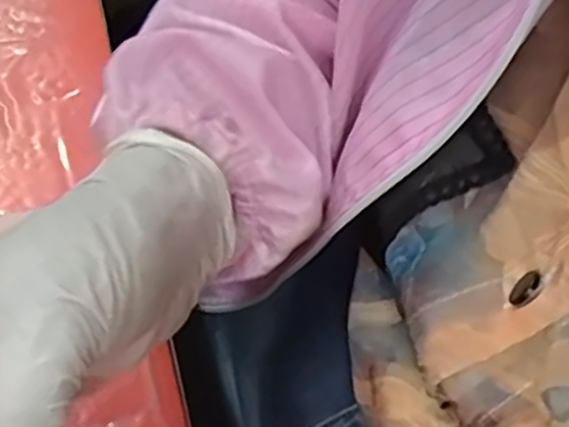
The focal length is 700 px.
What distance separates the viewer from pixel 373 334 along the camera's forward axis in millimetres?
281

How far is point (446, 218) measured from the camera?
8.88 inches

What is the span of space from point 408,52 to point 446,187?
45 millimetres

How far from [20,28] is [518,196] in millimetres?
306

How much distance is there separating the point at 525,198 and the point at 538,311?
32 mm

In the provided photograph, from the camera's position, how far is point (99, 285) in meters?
0.168

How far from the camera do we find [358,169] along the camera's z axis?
0.849ft

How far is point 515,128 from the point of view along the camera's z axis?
0.221m

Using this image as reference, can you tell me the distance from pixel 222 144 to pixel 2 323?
10.4 cm

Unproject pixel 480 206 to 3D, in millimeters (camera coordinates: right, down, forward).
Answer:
(58, -2, 224)

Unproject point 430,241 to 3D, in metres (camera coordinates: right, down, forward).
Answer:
(0.044, 0.009, 0.225)

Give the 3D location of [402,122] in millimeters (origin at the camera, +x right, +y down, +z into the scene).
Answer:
(37, -29, 238)

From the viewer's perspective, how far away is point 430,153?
0.226 meters

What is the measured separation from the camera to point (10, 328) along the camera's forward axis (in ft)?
0.530

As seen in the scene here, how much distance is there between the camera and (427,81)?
0.760ft

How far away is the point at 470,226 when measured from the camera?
0.733ft

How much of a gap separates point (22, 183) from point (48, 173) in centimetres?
1.3

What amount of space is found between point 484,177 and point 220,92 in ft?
0.315
